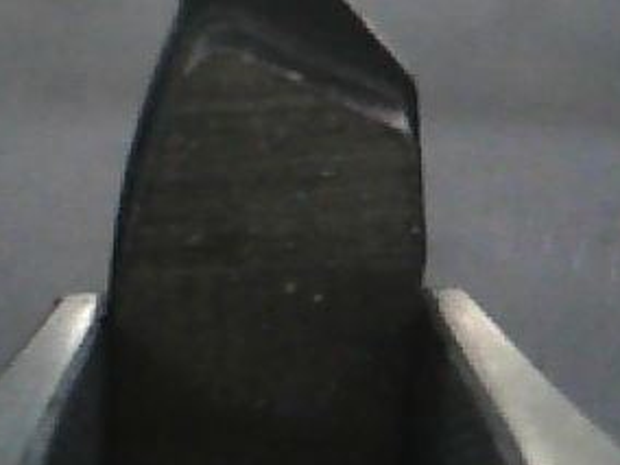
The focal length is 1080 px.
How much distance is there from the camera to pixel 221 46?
109 millimetres

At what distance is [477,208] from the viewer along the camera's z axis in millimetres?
662

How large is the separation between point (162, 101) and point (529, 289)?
0.506m

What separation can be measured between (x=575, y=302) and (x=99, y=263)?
0.260 metres

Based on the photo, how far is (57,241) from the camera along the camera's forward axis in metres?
0.628

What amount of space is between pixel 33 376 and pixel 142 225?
0.023 meters

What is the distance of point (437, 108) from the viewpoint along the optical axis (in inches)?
29.83

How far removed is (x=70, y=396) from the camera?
0.094 metres

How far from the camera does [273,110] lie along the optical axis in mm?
112

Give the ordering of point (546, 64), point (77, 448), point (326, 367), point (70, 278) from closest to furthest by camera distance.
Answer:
point (77, 448)
point (326, 367)
point (70, 278)
point (546, 64)

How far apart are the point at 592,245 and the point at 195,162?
54.7 centimetres

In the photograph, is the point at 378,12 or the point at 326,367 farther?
the point at 378,12

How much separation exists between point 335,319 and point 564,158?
0.614 metres

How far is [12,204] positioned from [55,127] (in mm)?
94

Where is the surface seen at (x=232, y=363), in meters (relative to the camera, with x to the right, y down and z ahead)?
(-0.008, 0.014, 0.119)

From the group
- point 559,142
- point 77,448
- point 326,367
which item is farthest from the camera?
point 559,142

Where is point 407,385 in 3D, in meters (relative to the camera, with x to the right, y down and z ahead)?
(0.010, 0.016, 0.120)

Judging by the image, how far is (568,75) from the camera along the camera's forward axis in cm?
80.6

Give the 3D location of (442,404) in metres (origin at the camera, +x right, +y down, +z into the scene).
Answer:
(0.013, 0.017, 0.109)

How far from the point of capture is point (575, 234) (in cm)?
63.9

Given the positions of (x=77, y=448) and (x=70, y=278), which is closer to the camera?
(x=77, y=448)

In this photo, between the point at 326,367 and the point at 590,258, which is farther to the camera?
the point at 590,258

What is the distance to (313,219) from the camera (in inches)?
4.55
